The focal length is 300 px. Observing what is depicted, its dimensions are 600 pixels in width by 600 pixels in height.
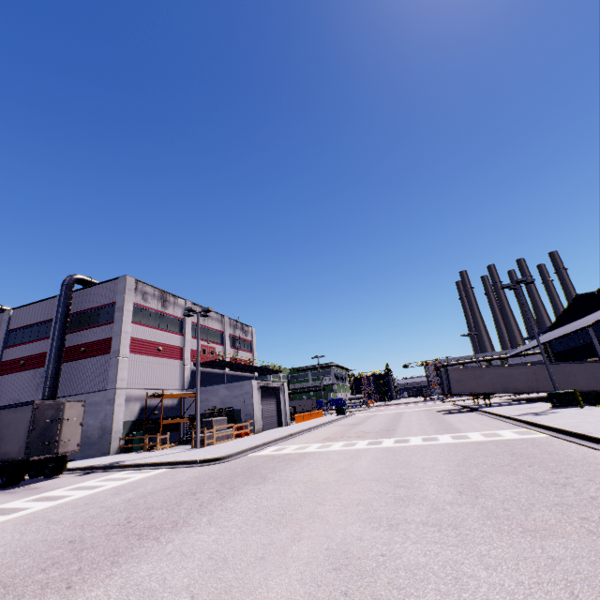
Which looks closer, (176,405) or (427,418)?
(427,418)

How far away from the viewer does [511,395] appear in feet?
178

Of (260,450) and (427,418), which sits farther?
(427,418)

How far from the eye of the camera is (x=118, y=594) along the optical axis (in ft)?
14.3

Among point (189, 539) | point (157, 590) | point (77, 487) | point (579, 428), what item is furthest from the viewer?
point (77, 487)

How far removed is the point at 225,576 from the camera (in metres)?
4.54

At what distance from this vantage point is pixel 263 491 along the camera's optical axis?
29.5ft

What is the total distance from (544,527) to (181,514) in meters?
7.81

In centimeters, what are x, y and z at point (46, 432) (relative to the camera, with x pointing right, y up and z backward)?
(-1319, -690, -1561)

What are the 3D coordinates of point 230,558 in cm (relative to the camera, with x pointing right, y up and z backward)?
(-118, -438, -508)

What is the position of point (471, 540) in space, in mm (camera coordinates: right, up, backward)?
(2731, -3839, -4789)

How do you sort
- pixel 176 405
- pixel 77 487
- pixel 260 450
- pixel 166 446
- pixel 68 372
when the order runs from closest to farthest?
pixel 77 487, pixel 260 450, pixel 166 446, pixel 68 372, pixel 176 405

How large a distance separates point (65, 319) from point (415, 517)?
102 ft

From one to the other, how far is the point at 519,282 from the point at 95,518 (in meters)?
29.7

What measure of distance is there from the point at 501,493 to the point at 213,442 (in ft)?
64.2

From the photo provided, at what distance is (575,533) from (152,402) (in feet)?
96.8

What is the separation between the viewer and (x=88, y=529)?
7.36 meters

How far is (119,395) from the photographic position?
24312 millimetres

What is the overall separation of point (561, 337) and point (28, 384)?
4856cm

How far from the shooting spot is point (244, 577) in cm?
446

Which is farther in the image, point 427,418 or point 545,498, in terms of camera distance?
point 427,418

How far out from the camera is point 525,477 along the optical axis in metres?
7.60

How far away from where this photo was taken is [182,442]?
27281 mm
